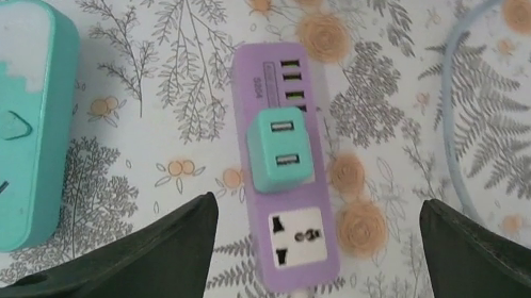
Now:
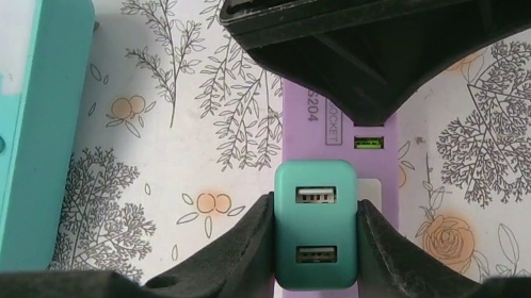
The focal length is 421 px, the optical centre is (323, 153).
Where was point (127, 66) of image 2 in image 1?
[99, 76]
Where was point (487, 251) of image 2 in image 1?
[373, 176]
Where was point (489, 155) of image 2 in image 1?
[364, 114]
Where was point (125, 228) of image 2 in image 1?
[114, 195]
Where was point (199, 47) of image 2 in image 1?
[155, 58]
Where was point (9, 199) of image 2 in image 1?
[37, 168]
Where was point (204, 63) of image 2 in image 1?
[159, 69]
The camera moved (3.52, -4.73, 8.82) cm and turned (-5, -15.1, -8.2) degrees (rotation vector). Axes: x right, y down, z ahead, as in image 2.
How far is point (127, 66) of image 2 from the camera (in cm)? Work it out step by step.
Match in image 1: (99, 76)
Lens distortion: small
Without the rotation = (99, 76) rotated by (5, 15.1, 8.2) degrees = (237, 25)
Disparity in x = 237 - 127 = 110 px
Pixels from centre = 237 - 323 = -86 px
Depth = (focal length × move right - pixels from centre × move ahead) / disparity = (421 × 3.52 - (-86) × 8.82) / 110 = (1481.92 - (-758.52)) / 110 = 2240.44 / 110 = 20.4 cm
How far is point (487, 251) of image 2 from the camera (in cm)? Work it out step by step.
Match in image 1: (373, 176)
Lens distortion: small
Without the rotation = (373, 176) rotated by (5, 15.1, 8.2) degrees = (490, 155)
Disparity in y = 155 - 251 = -96 px
Pixels from centre = 155 - 153 = 2 px
Depth = (focal length × move down - pixels from centre × move ahead) / disparity = (421 × (-4.73) - 2 × 8.82) / (-96) = (-1991.33 - 17.64) / (-96) = -2008.97 / (-96) = 20.9 cm
